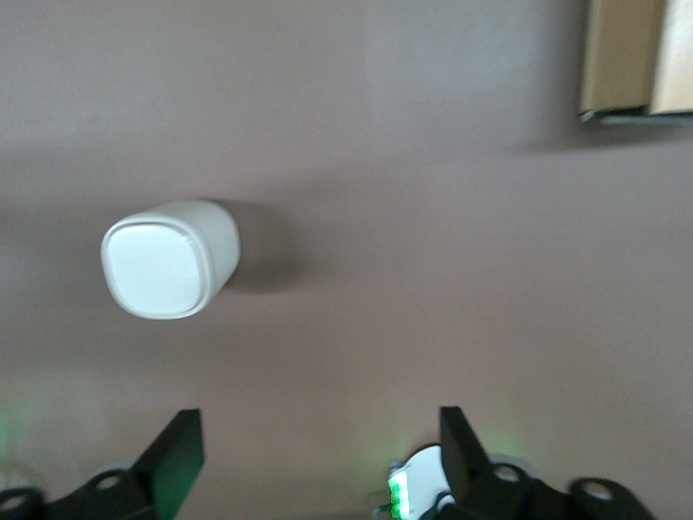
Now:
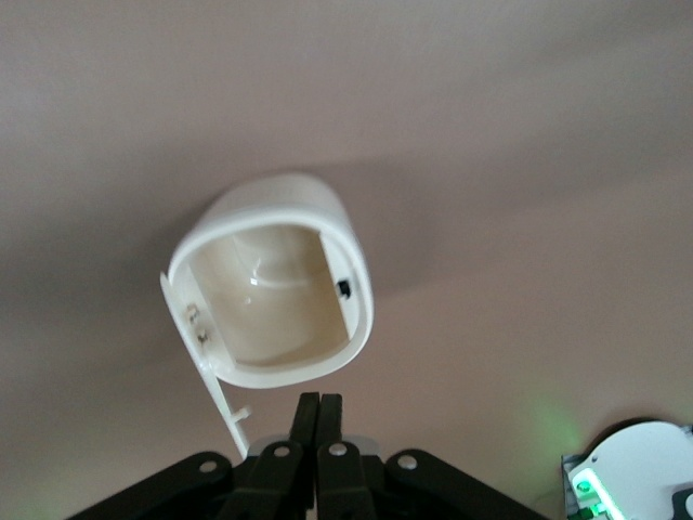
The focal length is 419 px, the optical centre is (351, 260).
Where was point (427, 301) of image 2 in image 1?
[288, 306]
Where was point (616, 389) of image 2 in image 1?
[431, 413]
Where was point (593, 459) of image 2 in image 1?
[408, 466]
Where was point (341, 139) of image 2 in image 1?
[240, 187]
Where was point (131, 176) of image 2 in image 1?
[115, 184]
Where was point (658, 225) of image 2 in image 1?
[455, 289]
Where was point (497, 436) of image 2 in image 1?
[338, 428]
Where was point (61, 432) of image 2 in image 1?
[37, 341]
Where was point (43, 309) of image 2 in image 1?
[47, 253]
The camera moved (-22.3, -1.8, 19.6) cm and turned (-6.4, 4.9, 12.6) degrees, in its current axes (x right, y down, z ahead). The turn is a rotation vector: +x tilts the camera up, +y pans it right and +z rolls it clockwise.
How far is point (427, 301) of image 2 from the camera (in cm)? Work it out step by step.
Same point in image 1: (288, 306)
Lens distortion: small
Corrected for the turn = (288, 306) rotated by (6.4, -4.9, -12.6) degrees = (258, 276)
Disparity in x = 258 - 427 = -169 px
Pixels from centre = 258 - 351 = -93 px
Depth = (focal length * move right - pixels from centre * move ahead) / disparity = (419 * (-22.3) - (-93) * 19.6) / (-169) = (-9343.7 - (-1822.8)) / (-169) = -7520.9 / (-169) = 44.5 cm
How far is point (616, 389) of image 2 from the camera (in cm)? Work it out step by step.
Same point in image 1: (431, 413)
Lens distortion: small
Corrected for the turn = (431, 413) rotated by (6.4, -4.9, -12.6) degrees = (418, 344)
Disparity in x = 418 - 616 = -198 px
Pixels from centre = 418 - 351 = 67 px
Depth = (focal length * move right - pixels from centre * move ahead) / disparity = (419 * (-22.3) - 67 * 19.6) / (-198) = (-9343.7 - 1313.2) / (-198) = -10656.9 / (-198) = 53.8 cm
